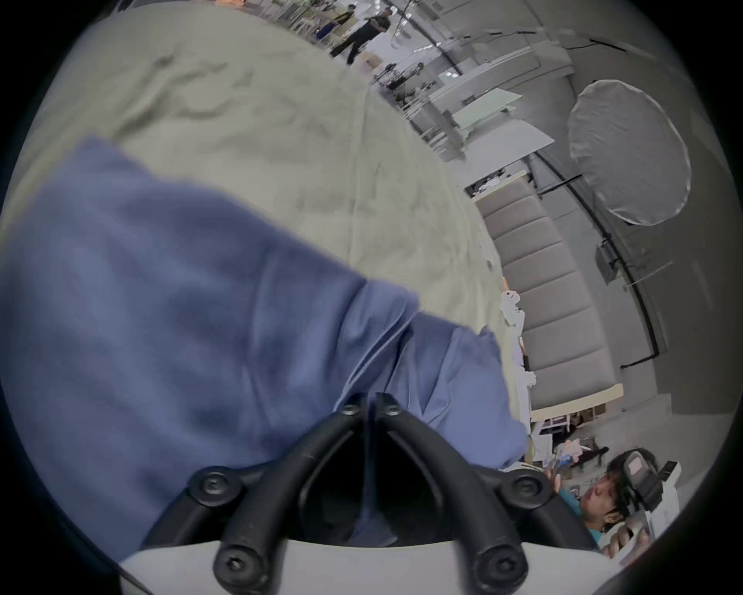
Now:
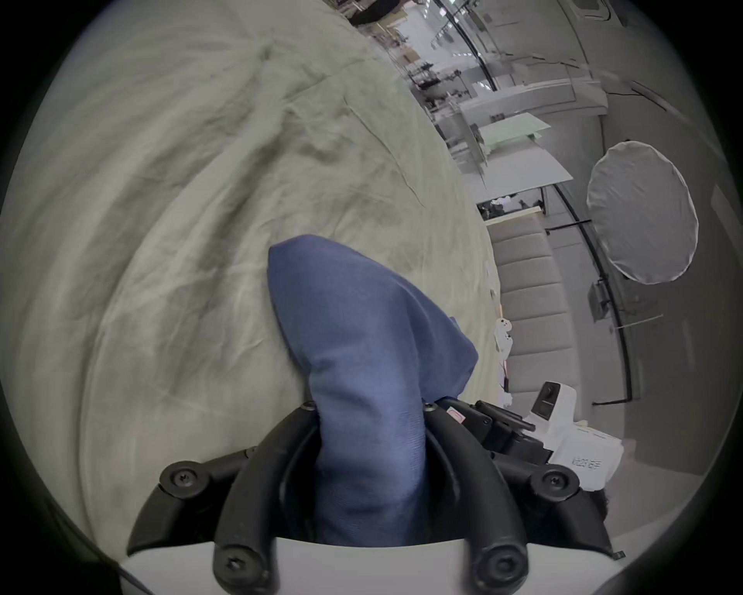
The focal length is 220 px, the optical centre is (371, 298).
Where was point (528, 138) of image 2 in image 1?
[502, 113]
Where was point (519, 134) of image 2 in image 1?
[493, 111]
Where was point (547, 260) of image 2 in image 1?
[544, 221]
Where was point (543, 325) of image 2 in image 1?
[554, 289]
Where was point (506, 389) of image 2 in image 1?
[527, 368]
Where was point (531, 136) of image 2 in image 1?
[505, 110]
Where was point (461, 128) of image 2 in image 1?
[435, 117]
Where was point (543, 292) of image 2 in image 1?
[546, 255]
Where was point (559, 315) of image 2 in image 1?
[568, 275]
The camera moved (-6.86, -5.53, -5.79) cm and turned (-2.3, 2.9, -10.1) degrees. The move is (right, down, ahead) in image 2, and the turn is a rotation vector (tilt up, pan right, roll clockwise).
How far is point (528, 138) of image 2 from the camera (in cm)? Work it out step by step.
Same point in image 1: (502, 113)
Lens distortion: too large to triangulate
Depth ≈ 256.6 cm
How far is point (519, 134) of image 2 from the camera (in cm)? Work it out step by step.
Same point in image 1: (493, 111)
Lens distortion: too large to triangulate
Depth ≈ 250.7 cm
